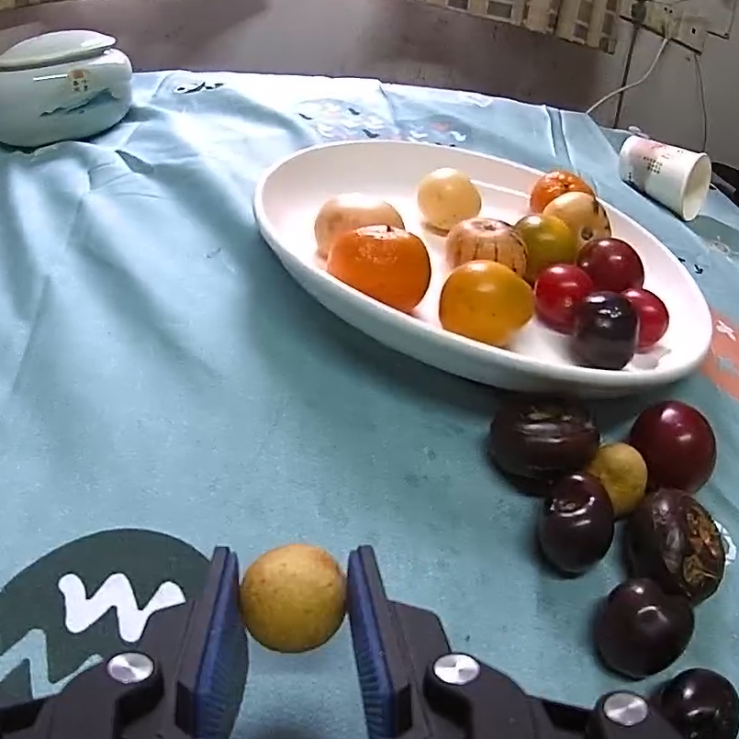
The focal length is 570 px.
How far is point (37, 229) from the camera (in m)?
0.288
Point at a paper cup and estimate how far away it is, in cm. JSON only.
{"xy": [665, 173], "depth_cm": 41.1}
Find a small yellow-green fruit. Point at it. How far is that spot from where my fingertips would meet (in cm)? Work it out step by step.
Where the fingertips would meet: at (288, 564), depth ≈ 13.1 cm
Small yellow-green fruit: at (292, 591), depth ≈ 11.4 cm
Forward = object depth − fingertip depth = 11.4 − 13.1 = -1.7 cm
Right of the fingertips ≈ 0.1 cm
Down from the fingertips ≈ 0.2 cm
Distance = √(forward² + right² + down²) = √((-1.7)² + 0.1² + 0.2²) = 1.7 cm
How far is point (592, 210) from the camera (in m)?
0.277
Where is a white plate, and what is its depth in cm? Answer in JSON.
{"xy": [302, 181], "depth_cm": 30.9}
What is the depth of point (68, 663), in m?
0.136
